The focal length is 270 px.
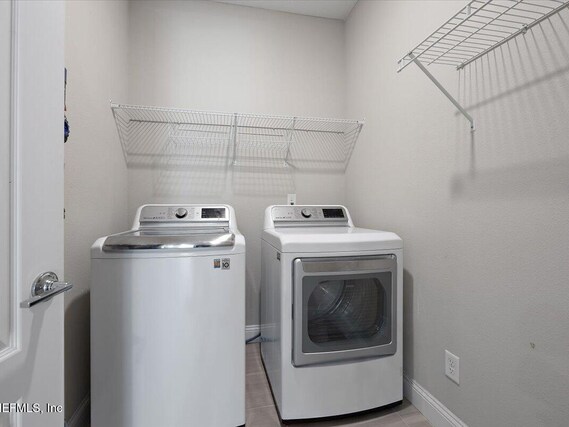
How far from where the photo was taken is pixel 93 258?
1135mm

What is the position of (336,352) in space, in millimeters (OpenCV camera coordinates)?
(251, 683, 1329)

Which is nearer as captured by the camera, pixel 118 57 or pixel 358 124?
pixel 118 57

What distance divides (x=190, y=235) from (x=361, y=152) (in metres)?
1.45

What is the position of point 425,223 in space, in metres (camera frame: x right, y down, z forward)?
(0.74, 0.05, 1.46)

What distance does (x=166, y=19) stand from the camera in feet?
6.54

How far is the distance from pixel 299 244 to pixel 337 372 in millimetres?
670

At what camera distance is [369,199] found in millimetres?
2000

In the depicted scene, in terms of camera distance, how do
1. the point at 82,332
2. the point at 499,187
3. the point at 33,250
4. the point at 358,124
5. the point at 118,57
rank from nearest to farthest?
the point at 33,250, the point at 499,187, the point at 82,332, the point at 118,57, the point at 358,124

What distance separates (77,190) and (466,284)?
1.82 meters

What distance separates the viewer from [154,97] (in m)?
1.98

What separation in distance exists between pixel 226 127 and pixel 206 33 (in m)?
0.74

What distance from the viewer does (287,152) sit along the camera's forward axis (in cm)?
226

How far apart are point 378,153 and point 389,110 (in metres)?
0.28

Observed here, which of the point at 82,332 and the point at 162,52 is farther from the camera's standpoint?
the point at 162,52

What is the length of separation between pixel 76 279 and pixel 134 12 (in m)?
1.96

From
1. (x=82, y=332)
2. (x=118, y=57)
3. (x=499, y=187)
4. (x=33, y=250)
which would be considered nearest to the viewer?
(x=33, y=250)

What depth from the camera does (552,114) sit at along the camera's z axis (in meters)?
0.93

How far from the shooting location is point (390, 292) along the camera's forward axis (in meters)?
1.42

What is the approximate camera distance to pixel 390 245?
1.42m

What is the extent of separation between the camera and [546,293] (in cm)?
94

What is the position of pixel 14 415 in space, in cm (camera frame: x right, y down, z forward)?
(-56, 42, 53)

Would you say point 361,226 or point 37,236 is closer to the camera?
point 37,236
